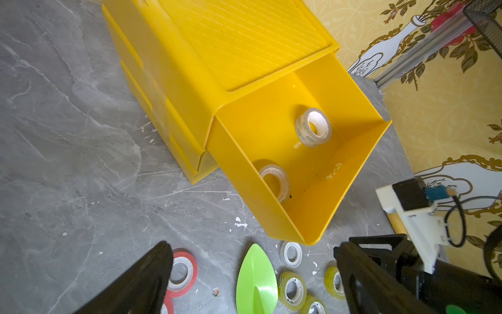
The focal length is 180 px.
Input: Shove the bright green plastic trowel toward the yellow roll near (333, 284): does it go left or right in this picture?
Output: right
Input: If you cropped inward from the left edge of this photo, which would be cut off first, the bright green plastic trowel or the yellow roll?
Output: the bright green plastic trowel
